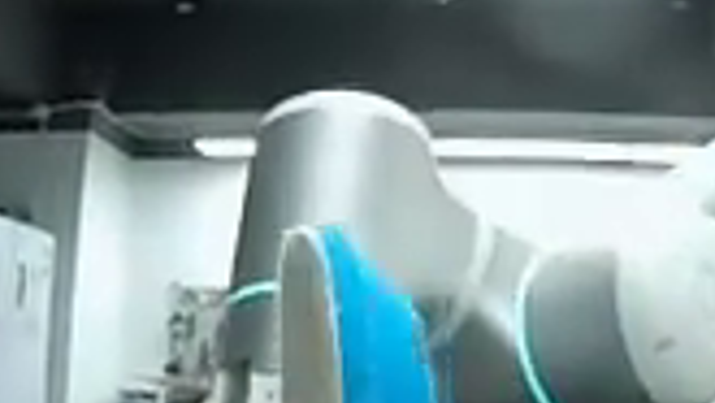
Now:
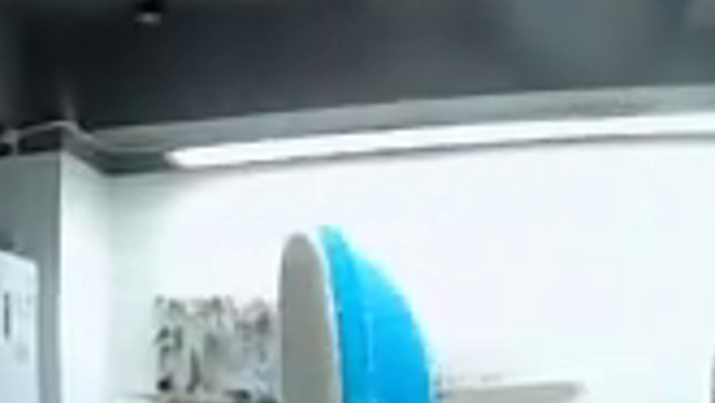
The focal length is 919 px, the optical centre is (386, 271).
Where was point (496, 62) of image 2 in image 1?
[526, 80]
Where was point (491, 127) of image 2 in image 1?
[514, 143]
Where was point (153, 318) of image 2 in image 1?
[167, 303]
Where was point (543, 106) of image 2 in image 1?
[567, 126]
